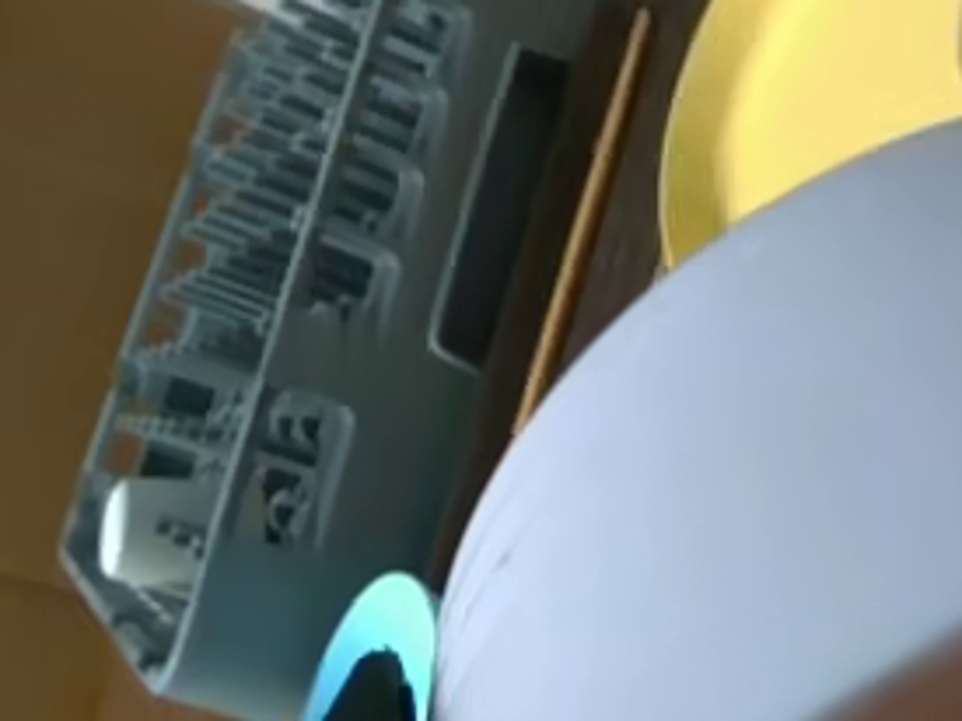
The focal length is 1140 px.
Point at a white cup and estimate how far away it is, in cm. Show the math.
Position in the image: (155, 509)
Opposite edges: (142, 587), (164, 480)
Span in pixels = √((164 − 142)² + (587 − 480)²) = 109 px
Physical span ≈ 6.0 cm
Distance from the camera = focal length × physical span ÷ span in pixels = 1140 × 6.0 ÷ 109 = 62.8 cm
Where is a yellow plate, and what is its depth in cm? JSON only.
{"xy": [823, 71], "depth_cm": 34.4}
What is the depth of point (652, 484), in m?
0.078
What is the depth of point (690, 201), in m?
0.369
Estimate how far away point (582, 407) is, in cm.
9.2
